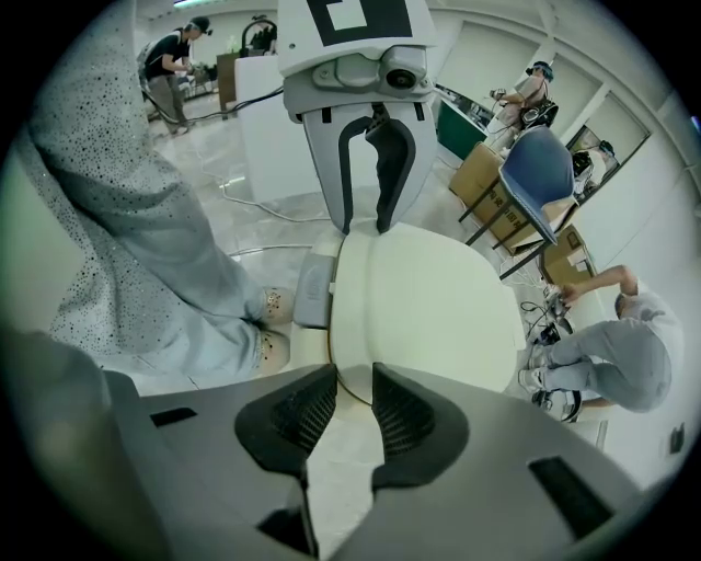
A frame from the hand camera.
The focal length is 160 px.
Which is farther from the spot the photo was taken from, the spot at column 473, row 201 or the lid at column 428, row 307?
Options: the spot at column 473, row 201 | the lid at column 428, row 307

the spot at column 473, row 201

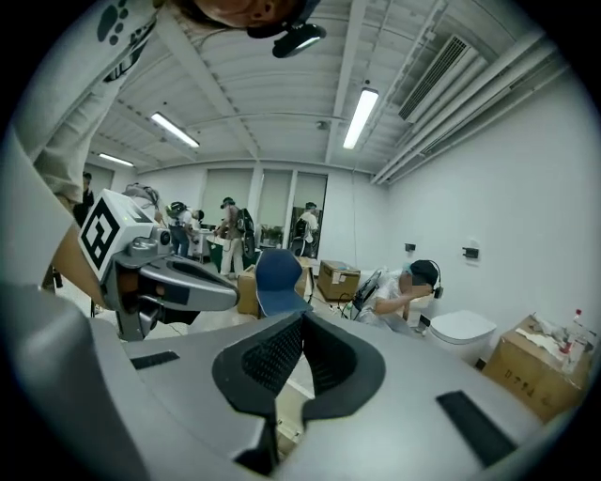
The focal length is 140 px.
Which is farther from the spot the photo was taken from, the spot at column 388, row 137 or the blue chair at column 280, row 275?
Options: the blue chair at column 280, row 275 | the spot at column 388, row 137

the spot at column 388, row 137

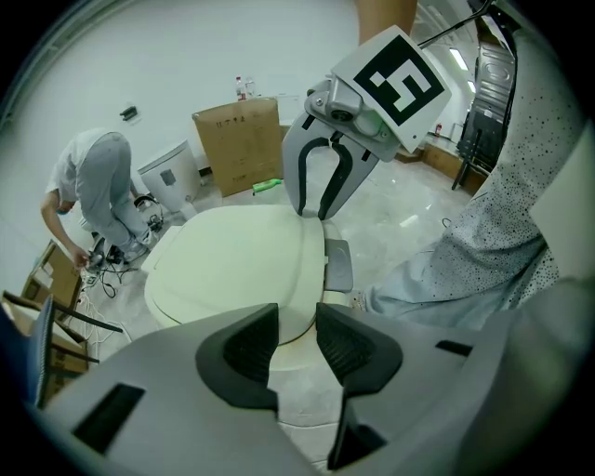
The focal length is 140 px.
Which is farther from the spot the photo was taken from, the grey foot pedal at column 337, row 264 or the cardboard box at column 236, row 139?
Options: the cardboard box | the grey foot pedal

the cardboard box

